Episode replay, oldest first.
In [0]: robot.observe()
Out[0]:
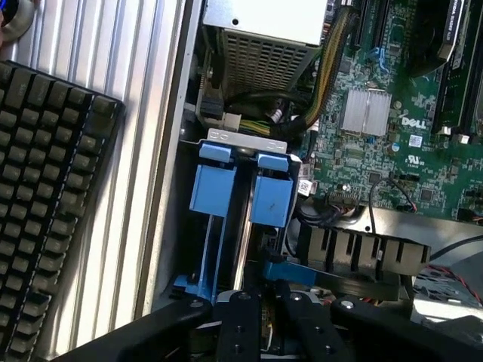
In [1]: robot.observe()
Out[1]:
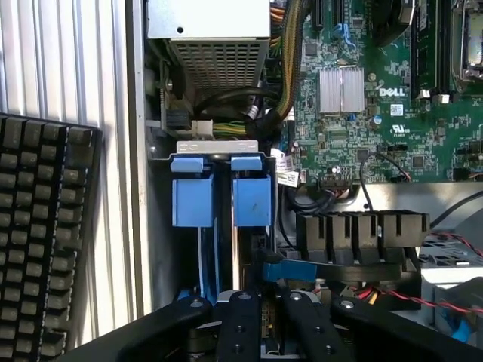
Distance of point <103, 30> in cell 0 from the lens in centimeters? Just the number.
32
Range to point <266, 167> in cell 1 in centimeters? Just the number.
17
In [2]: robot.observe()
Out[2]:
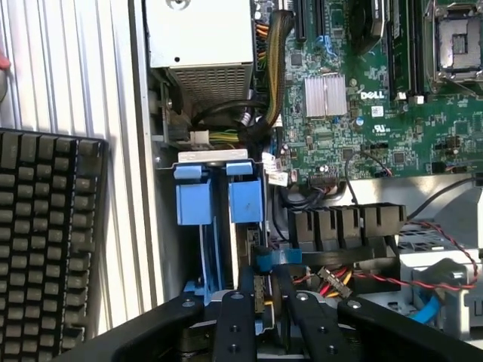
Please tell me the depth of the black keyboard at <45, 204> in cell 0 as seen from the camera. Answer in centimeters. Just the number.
29
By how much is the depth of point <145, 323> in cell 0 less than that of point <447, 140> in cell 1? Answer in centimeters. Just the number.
22
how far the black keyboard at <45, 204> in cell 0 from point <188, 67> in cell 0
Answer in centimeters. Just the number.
24
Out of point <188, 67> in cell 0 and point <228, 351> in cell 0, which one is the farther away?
point <188, 67> in cell 0
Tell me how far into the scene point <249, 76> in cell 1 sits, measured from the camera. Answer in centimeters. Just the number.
21
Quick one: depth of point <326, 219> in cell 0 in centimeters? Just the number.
30
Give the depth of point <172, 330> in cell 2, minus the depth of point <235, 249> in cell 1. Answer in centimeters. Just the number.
-8
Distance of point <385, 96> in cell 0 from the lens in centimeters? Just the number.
29
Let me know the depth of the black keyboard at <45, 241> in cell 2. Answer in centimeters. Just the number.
32
